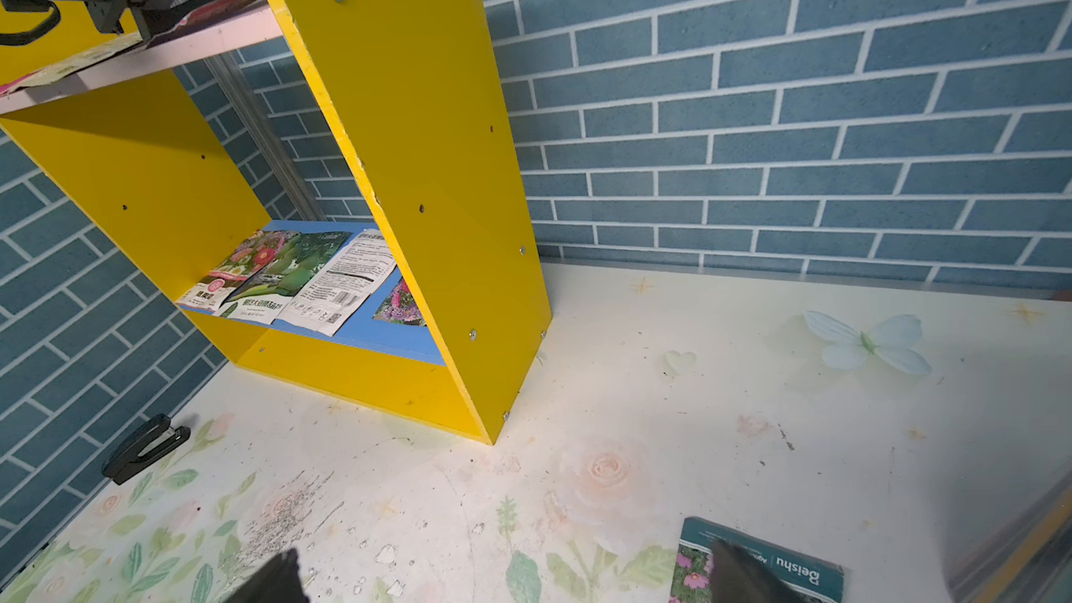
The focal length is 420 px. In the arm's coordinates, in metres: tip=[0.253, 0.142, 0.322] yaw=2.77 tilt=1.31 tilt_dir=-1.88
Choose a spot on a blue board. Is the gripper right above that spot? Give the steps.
Blue board: at (371, 334)
Spot straight below the gripper: below the image
Gap right in the image ≈ -0.181 m
Gap up in the image ≈ 0.289 m
Image right, in the arm's axes = (cos(yaw), sin(yaw)) = (cos(2.77), sin(2.77)) = (-0.932, 0.363)
Image up, in the arm's axes = (-sin(yaw), cos(yaw)) = (-0.363, -0.932)
Move = gap right × image right + gap up × image up = -0.181 × (-0.932, 0.363) + 0.289 × (-0.363, -0.932) = (0.064, -0.335) m
Goal = tip + move = (0.253, 0.142) + (0.064, -0.335) = (0.317, -0.193) m
Length of the move = √(0.064² + (-0.335)²) = 0.341 m
Lined up (within 0.02 m)? 0.341 ≥ 0.02, so no
